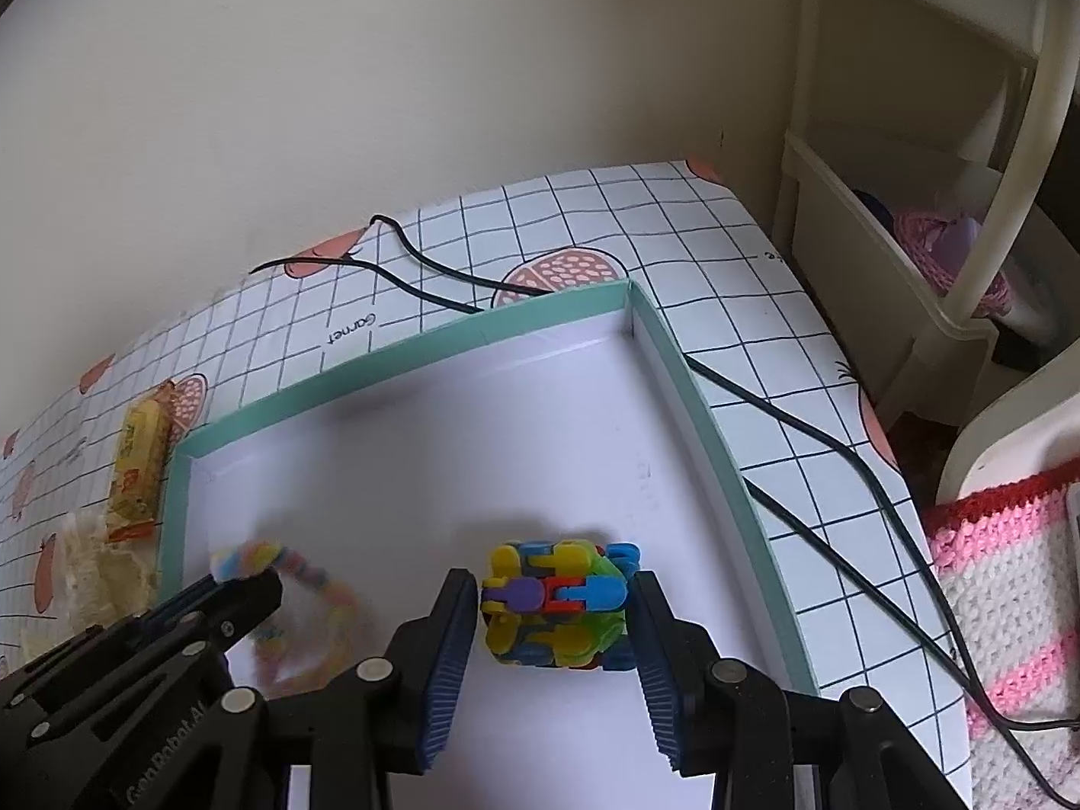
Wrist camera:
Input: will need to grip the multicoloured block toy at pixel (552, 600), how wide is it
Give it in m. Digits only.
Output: 0.034
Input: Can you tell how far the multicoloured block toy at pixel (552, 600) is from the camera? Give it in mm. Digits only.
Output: 108
